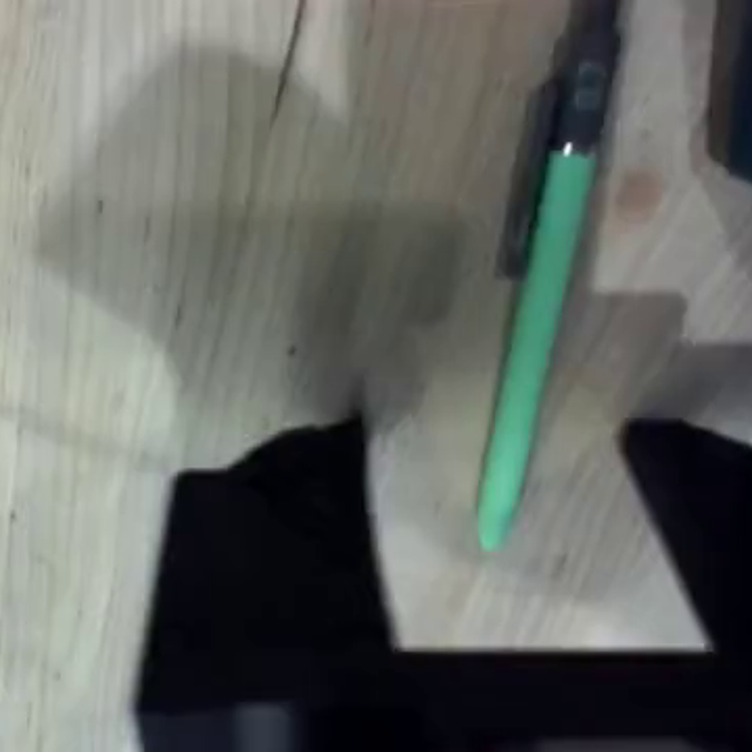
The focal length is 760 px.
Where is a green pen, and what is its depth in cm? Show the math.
Location: (562, 138)
Edge pixels: (504, 265), (569, 279)
Apparent size = sqrt((569 - 504)^2 + (279 - 265)^2) = 66 px
True size: about 1.5 cm
Distance from the camera = focal length * true size / apparent size = 760 * 1.5 / 66 = 17.3 cm
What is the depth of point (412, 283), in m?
0.184
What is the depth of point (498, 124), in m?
0.166
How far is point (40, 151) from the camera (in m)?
0.166
